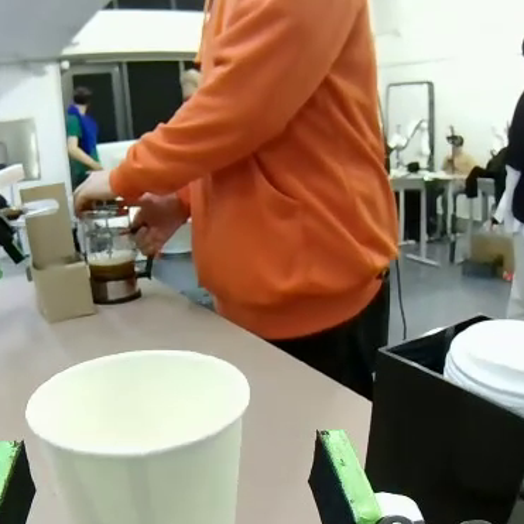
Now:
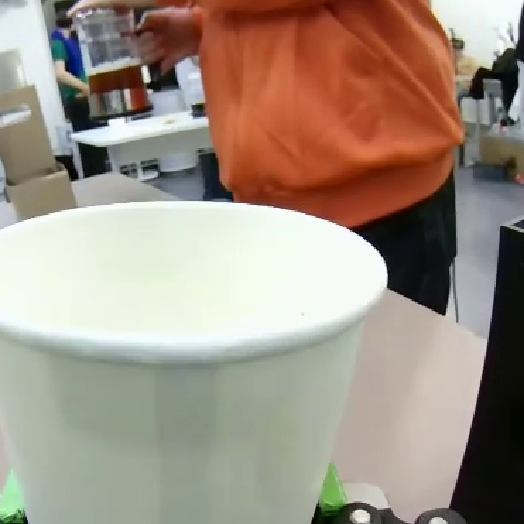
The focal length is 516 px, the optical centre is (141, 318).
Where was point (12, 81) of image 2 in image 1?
[26, 150]
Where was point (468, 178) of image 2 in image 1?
[456, 274]
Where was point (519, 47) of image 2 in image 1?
[508, 152]
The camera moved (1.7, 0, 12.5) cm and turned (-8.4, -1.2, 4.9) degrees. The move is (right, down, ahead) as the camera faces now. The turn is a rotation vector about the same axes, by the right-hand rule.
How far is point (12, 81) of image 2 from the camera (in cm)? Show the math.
Match in image 1: (26, 150)
Lens distortion: too large to triangulate
Depth by eye ~ 578.9 cm
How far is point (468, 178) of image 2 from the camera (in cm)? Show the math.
Match in image 1: (456, 274)
Lens distortion: too large to triangulate
Depth by eye ~ 378.0 cm
